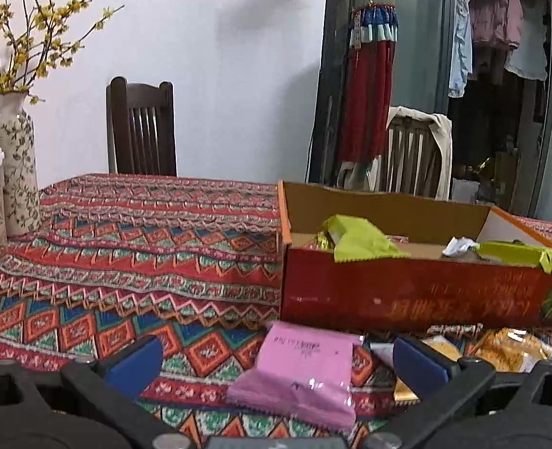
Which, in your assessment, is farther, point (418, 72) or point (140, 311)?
point (418, 72)

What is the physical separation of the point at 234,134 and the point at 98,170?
3.884 ft

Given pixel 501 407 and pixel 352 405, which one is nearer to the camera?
pixel 501 407

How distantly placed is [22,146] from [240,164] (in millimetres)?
1630

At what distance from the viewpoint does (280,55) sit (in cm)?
181.9

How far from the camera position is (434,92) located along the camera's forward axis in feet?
6.474

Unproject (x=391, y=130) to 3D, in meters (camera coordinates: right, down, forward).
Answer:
(0.552, -0.457, 1.646)

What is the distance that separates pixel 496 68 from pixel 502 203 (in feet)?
4.826

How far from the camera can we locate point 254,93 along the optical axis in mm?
1873

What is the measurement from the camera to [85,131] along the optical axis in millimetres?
735

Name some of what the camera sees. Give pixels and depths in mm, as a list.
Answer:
- flowered vase [15,168]: 371 mm
- red cardboard box [424,301]: 273 mm
- pink packet [301,376]: 201 mm

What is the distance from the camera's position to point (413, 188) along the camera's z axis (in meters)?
1.705

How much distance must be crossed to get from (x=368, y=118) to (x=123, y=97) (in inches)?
42.53

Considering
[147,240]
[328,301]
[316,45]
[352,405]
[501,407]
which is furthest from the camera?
[316,45]

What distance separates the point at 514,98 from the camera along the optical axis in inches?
126.30

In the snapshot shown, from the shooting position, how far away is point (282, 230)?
0.287 metres

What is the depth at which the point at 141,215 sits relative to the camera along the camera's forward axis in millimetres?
508

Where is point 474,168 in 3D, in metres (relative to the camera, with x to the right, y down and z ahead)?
(2.153, -0.637, 3.504)
